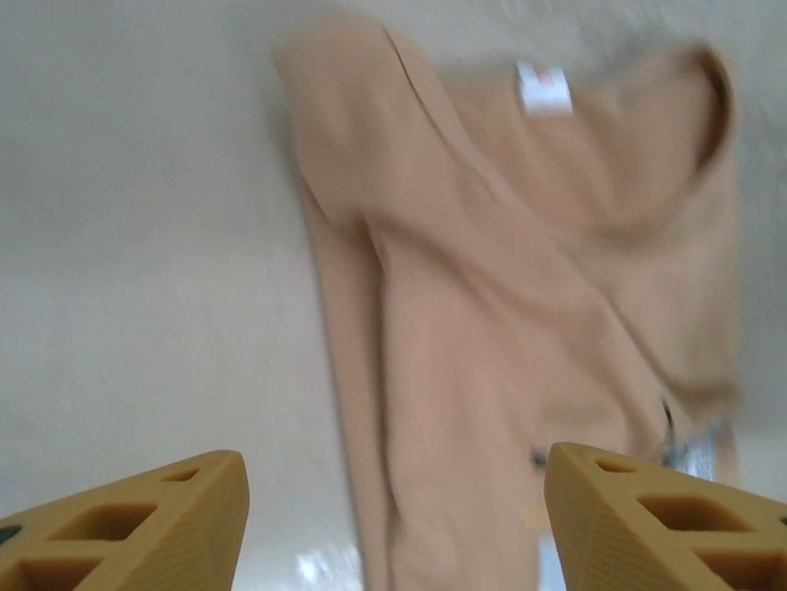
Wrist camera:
Would the small white tag at x=544, y=88 remain out ahead of the end effector after it moves 40 centimeters forward?
[A] No
[B] Yes
A

In camera terms, does the TCP go up or down to point at the small white tag at x=544, y=88?
[A] up
[B] down
A

Please report the left/right offset of the small white tag at x=544, y=88 from the gripper.
[A] right: 7.1 centimeters
[B] left: 7.1 centimeters
A

